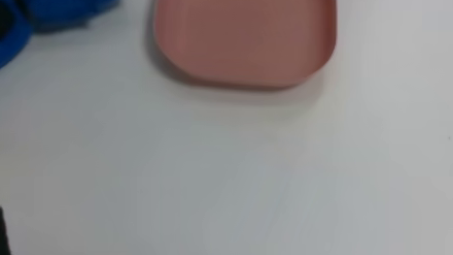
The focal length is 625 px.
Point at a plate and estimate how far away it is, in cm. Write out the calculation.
Position in the image: (244, 13)
Endpoints: (154, 10), (336, 20)
Span in pixels = √((336 − 154)² + (20 − 10)²) = 182 px
Actual span ≈ 14.6 cm
Depth = focal length × actual span / span in pixels = 625 × 14.6 / 182 = 50.1 cm
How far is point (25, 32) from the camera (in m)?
0.470
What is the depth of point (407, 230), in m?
0.414
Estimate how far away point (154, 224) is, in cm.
39.9
